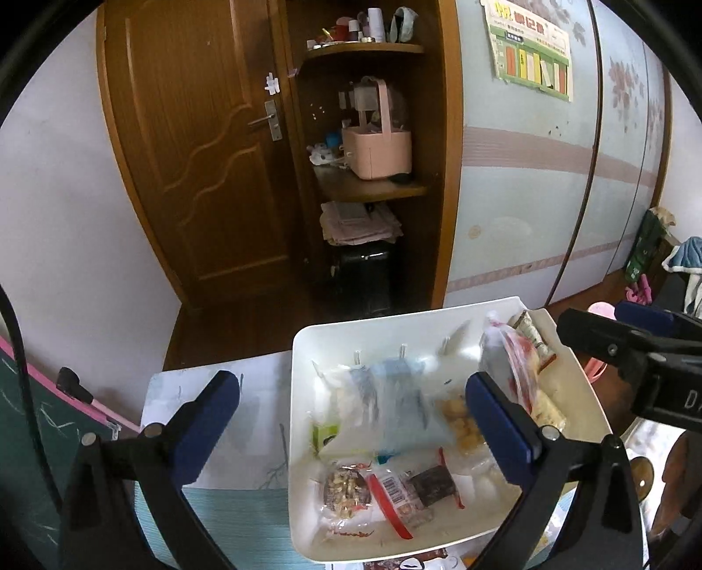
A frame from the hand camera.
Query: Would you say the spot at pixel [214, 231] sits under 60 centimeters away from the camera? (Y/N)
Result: N
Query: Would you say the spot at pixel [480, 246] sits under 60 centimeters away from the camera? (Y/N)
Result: N
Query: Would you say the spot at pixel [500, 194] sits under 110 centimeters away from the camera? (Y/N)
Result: Y
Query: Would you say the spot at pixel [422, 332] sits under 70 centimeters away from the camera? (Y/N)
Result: Y
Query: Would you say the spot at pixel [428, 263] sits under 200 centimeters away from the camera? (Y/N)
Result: Y
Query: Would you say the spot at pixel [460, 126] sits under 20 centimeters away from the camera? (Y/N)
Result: N
